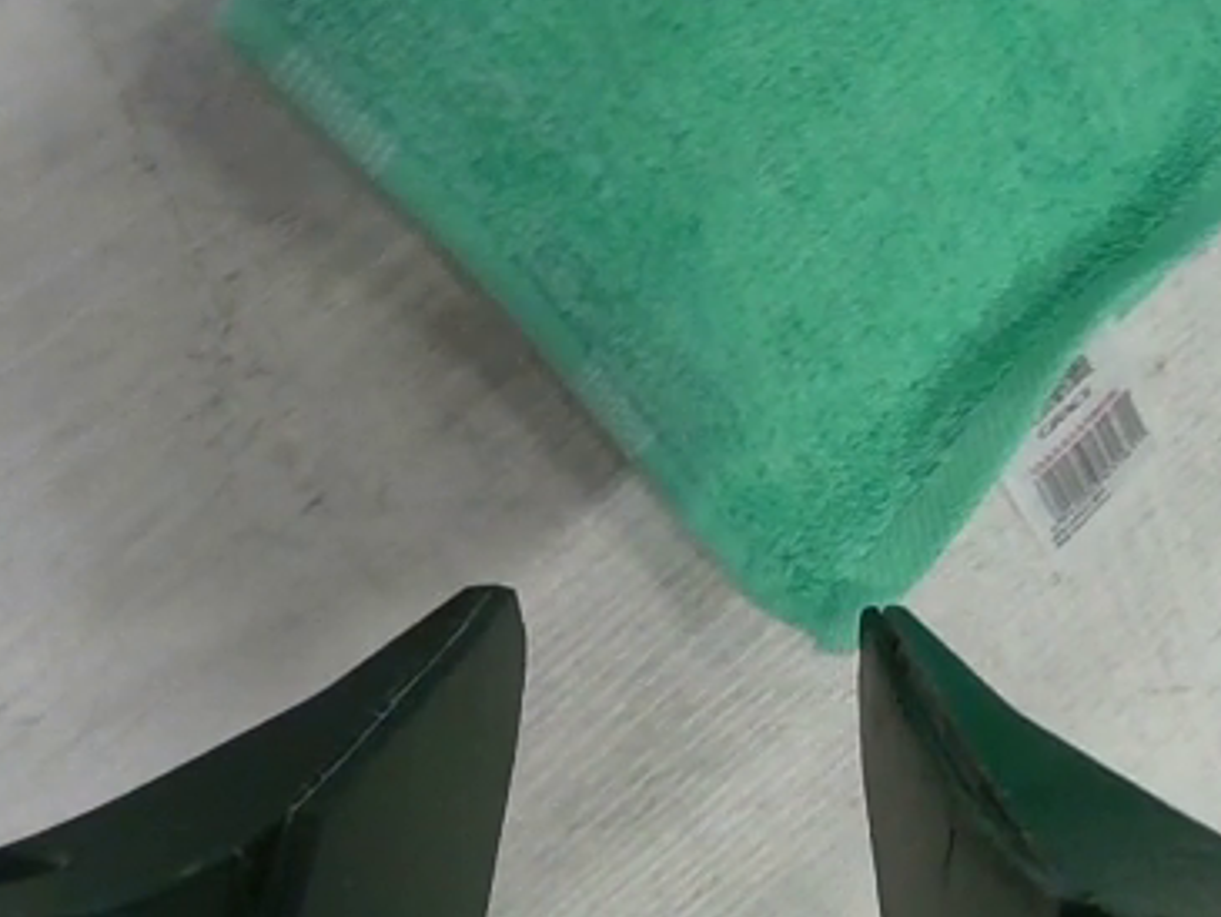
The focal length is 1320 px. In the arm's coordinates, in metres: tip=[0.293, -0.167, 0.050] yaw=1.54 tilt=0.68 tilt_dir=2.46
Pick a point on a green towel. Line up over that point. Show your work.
Green towel: at (814, 25)
Where the gripper would land: (577, 513)
Gap right in the image ≈ 0.032 m
Gap up in the image ≈ 0.064 m
Image right, in the arm's axes = (cos(yaw), sin(yaw)) = (cos(1.54), sin(1.54)) = (0.031, 1.000)
Image up, in the arm's axes = (-sin(yaw), cos(yaw)) = (-1.000, 0.031)
Move = gap right · image right + gap up · image up = 0.032 · (0.031, 1.000) + 0.064 · (-1.000, 0.031) = (-0.063, 0.034) m
Goal = tip + move = (0.293, -0.167) + (-0.063, 0.034) = (0.230, -0.133) m
Distance to move = √((-0.063)² + 0.034²) = 0.072 m
Lined up to begin with (within 0.02 m)? 0.072 ≥ 0.02, so no
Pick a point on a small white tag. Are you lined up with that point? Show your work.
Small white tag: at (1088, 436)
Where the gripper would land: (577, 513)
Gap right in the image ≈ 0.090 m
Gap up in the image ≈ -0.002 m
Image right, in the arm's axes = (cos(yaw), sin(yaw)) = (cos(1.54), sin(1.54)) = (0.031, 1.000)
Image up, in the arm's axes = (-sin(yaw), cos(yaw)) = (-1.000, 0.031)
Move = gap right · image right + gap up · image up = 0.090 · (0.031, 1.000) + (-0.002) · (-1.000, 0.031) = (0.005, 0.090) m
Goal = tip + move = (0.293, -0.167) + (0.005, 0.090) = (0.298, -0.077) m
Distance to move = √(0.005² + 0.090²) = 0.090 m
Lined up (within 0.02 m)? 0.090 ≥ 0.02, so no
